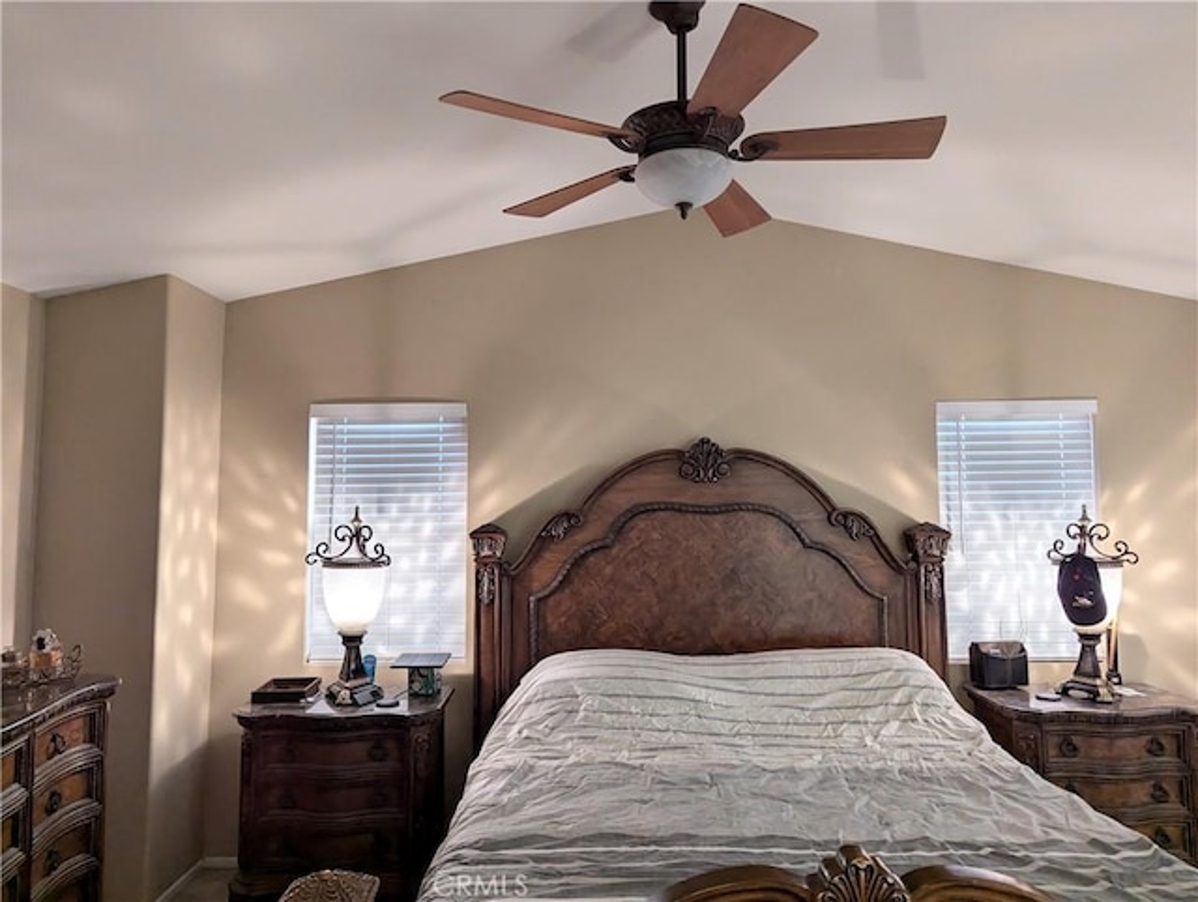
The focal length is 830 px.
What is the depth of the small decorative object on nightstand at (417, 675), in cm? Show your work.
Endpoints: (390, 664), (447, 663)
Physical size ≈ 22.6 cm
Apparent size = sqrt((447 - 390)^2 + (664 - 663)^2) = 57 px
Distance = focal length * physical size / apparent size = 830 * 22.6 / 57 = 329.1 cm
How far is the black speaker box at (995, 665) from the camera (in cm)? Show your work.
Endpoints: (968, 665), (1028, 665)
Physical size ≈ 24.3 cm
Apparent size = 1028 - 968 = 60 px
Distance = focal length * physical size / apparent size = 830 * 24.3 / 60 = 336.1 cm
